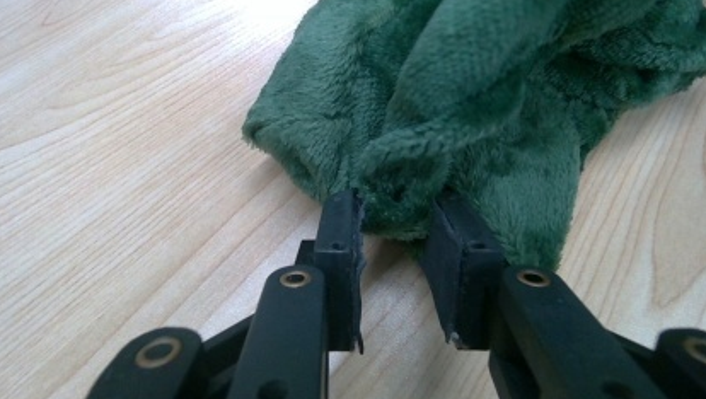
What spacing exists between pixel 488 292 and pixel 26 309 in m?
0.149

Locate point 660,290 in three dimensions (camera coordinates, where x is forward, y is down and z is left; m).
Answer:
(0.121, 0.030, -0.102)

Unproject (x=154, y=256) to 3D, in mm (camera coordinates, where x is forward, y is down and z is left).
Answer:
(132, 20, 71)

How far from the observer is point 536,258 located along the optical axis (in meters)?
0.085

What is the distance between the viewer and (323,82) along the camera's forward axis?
0.099 m

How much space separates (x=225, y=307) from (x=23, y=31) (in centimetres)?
17.9

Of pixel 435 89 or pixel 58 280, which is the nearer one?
pixel 435 89

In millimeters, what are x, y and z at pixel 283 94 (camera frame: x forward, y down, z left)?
(102, -29, 19)

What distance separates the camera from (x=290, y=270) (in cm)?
7.4

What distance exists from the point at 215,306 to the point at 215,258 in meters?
0.017

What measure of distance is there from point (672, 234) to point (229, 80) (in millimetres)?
183

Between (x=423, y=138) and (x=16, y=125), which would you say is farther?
(x=16, y=125)

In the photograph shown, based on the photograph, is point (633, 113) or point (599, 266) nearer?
point (599, 266)

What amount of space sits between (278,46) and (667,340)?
17.1 cm

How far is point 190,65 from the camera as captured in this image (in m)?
0.170

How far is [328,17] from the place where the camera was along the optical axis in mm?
106

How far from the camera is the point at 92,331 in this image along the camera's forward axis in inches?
4.81

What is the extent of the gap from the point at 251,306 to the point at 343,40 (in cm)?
8.8

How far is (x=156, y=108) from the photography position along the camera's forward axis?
6.31 inches

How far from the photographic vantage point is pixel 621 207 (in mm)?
133

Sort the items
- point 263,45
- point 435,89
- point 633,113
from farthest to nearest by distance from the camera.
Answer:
point 263,45 → point 633,113 → point 435,89

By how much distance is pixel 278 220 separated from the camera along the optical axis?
0.136m

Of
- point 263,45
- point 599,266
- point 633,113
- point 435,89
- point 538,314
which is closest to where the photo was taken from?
point 538,314
